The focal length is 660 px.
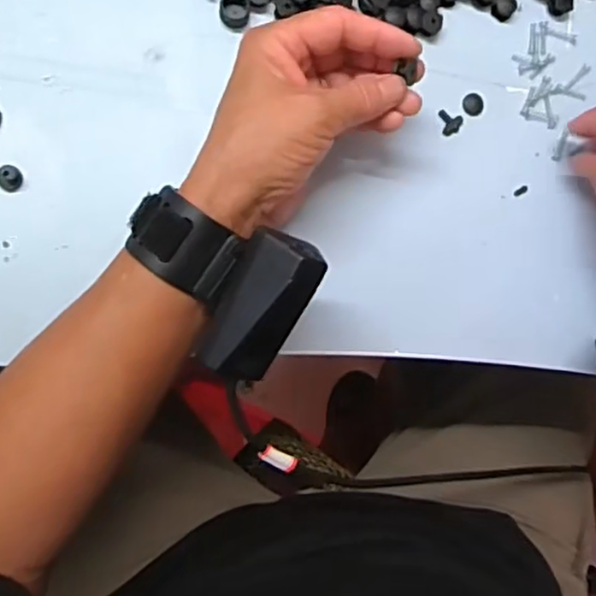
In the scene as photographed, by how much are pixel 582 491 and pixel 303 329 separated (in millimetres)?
312

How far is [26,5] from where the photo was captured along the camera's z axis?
35.7 centimetres

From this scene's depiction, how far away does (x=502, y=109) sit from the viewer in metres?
0.393

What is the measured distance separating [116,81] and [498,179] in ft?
0.748

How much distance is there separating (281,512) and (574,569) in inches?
9.71

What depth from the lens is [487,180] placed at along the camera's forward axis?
15.33 inches

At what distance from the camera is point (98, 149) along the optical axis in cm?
35.8

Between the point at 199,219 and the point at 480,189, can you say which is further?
the point at 480,189

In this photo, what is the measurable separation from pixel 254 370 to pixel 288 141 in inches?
4.12

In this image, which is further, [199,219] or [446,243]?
[446,243]

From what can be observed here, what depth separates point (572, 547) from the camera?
0.520m

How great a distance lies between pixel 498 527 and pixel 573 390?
0.130 metres

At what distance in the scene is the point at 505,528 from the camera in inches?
18.61

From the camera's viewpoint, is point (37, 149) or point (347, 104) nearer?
point (347, 104)

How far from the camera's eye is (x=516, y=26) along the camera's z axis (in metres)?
0.397

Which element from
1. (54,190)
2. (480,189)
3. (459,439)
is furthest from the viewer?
(459,439)

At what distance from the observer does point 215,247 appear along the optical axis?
30.2 centimetres

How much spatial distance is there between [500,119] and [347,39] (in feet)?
0.412

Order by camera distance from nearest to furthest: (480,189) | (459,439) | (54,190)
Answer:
(54,190) < (480,189) < (459,439)

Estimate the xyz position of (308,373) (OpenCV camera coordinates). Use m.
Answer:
(0.017, 0.128, 1.117)

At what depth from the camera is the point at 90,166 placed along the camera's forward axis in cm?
35.7

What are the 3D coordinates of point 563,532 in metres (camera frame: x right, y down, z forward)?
(0.204, 0.181, 0.509)

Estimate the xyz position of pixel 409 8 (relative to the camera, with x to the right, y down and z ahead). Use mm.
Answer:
(65, -169, 380)
